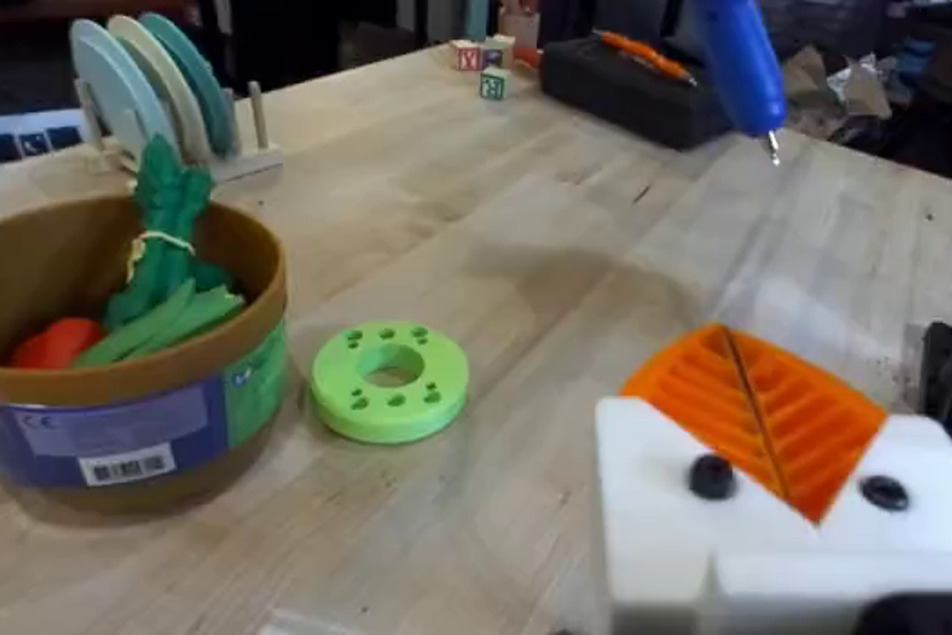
Query: Given the lime-green disc at pixel (388, 372) and the white holder at pixel (249, 160), return the one closer to the camera.
Result: lime-green disc
Query: Would the lime-green disc at pixel (388, 372) go between two walls 4 centimetres apart?
Result: Nope.
